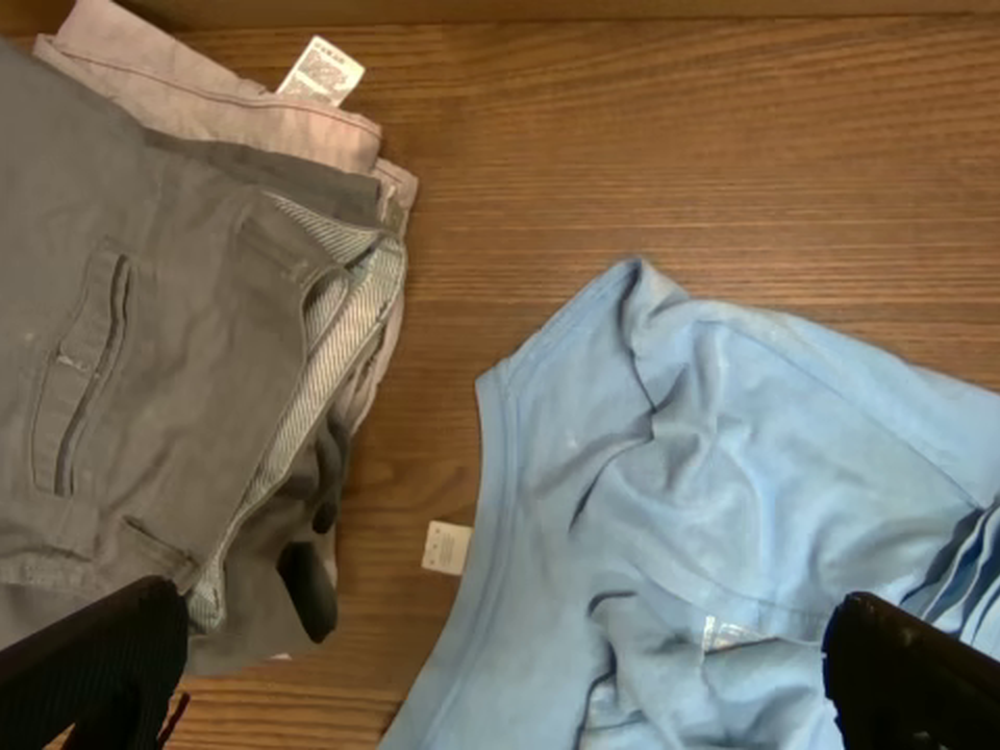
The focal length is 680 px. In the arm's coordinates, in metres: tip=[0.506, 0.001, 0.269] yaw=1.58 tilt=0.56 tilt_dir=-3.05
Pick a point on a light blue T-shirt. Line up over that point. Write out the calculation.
Light blue T-shirt: at (742, 471)
Spot straight below the gripper: (534, 492)
Error right in the image ≈ 0.109 m
Error up in the image ≈ 0.013 m
Image right, in the arm's axes = (cos(yaw), sin(yaw)) = (cos(1.58), sin(1.58)) = (-0.009, 1.000)
Image up, in the arm's axes = (-sin(yaw), cos(yaw)) = (-1.000, -0.009)
Move = error right × image right + error up × image up = 0.109 × (-0.009, 1.000) + 0.013 × (-1.000, -0.009) = (-0.014, 0.109) m
New position = tip + move = (0.506, 0.001) + (-0.014, 0.109) = (0.492, 0.110) m
Length of the move = √((-0.014)² + 0.109²) = 0.110 m
Already lined up (within 0.02 m)? 0.110 ≥ 0.02, so no
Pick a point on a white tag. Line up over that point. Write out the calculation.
White tag: at (326, 73)
Spot straight below the gripper: (534, 492)
Error right in the image ≈ -0.123 m
Error up in the image ≈ 0.240 m
Image right, in the arm's axes = (cos(yaw), sin(yaw)) = (cos(1.58), sin(1.58)) = (-0.009, 1.000)
Image up, in the arm's axes = (-sin(yaw), cos(yaw)) = (-1.000, -0.009)
Move = error right × image right + error up × image up = -0.123 × (-0.009, 1.000) + 0.240 × (-1.000, -0.009) = (-0.239, -0.125) m
New position = tip + move = (0.506, 0.001) + (-0.239, -0.125) = (0.267, -0.124) m
Length of the move = √((-0.239)² + (-0.125)²) = 0.270 m
Already lined up (within 0.02 m)? 0.270 ≥ 0.02, so no
